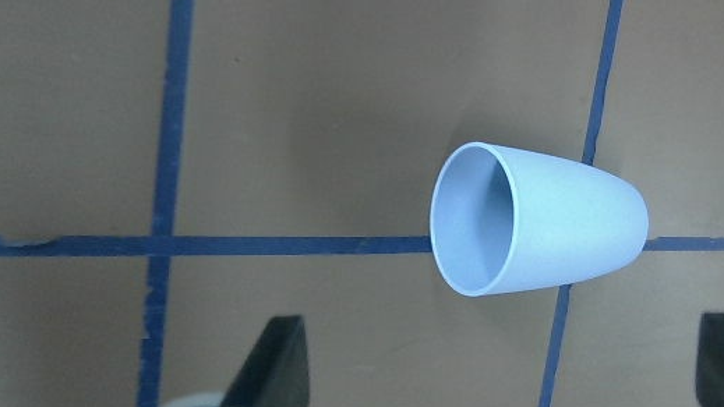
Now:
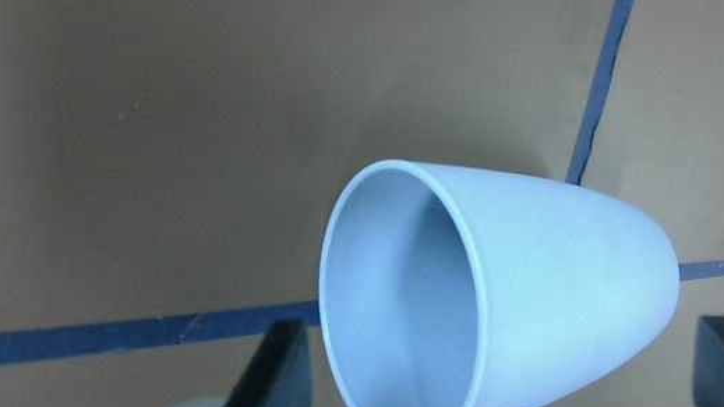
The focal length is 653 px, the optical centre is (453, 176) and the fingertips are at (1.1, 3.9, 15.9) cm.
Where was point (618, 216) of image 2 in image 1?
[611, 184]
